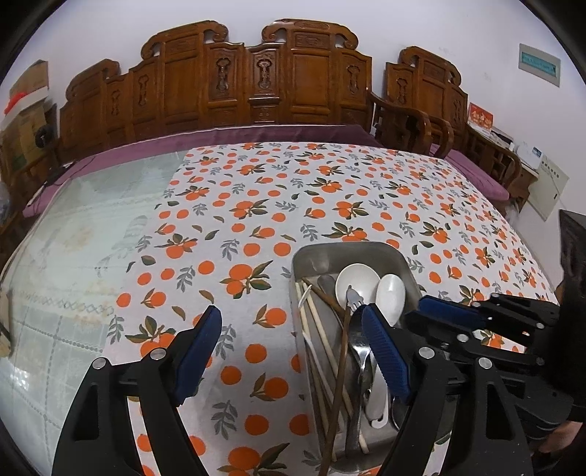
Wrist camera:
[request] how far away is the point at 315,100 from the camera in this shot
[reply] approx. 101.2 centimeters
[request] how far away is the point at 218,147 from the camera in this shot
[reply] approx. 53.1 centimeters
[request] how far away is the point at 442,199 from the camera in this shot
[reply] approx. 42.7 centimeters
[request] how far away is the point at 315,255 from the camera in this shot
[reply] approx. 23.6 centimeters
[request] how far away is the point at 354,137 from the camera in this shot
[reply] approx. 96.1 centimeters
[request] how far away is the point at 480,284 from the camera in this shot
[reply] approx. 26.3 centimeters
